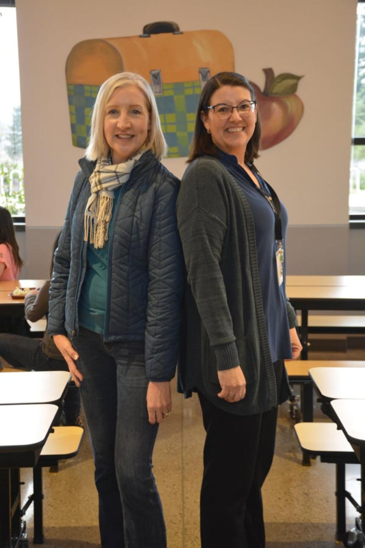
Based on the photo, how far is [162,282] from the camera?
149 cm

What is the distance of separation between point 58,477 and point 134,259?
1624 millimetres

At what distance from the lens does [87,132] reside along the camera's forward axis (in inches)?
207

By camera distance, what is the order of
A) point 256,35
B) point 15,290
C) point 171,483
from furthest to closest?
point 256,35 → point 15,290 → point 171,483

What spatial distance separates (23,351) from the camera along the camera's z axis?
9.71 ft

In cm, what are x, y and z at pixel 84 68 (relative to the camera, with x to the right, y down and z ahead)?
(-85, -176, 519)

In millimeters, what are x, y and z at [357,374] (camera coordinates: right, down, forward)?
(556, 318, 1920)

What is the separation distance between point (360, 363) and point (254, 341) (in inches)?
64.6

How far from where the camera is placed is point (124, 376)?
5.08 ft

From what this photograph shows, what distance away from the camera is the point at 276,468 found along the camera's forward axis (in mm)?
2803

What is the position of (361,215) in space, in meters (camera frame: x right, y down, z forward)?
(1.64, -0.54, 5.55)

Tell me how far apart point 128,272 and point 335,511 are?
1.49 meters

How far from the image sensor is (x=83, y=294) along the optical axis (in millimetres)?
1589

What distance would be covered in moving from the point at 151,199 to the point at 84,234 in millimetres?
210

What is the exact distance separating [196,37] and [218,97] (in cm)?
392

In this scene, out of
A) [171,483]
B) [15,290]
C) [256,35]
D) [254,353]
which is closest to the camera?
[254,353]

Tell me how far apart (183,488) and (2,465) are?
131 centimetres

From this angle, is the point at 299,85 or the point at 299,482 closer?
the point at 299,482

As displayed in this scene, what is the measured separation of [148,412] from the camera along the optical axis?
1.53 metres

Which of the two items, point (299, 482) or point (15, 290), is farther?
point (15, 290)

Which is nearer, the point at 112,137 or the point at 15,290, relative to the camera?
the point at 112,137

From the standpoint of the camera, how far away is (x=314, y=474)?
275 cm

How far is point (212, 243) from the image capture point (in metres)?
1.41
